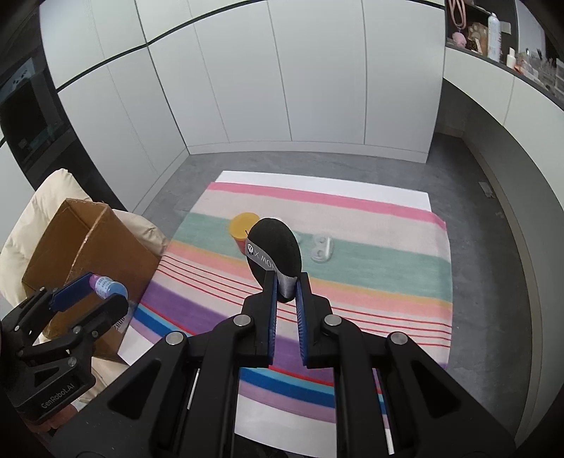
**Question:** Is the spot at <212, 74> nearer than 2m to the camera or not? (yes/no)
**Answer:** yes

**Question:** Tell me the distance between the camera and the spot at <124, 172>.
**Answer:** around 1.072m

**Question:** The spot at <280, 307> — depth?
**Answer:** around 0.323m

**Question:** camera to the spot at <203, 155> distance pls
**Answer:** around 1.596m

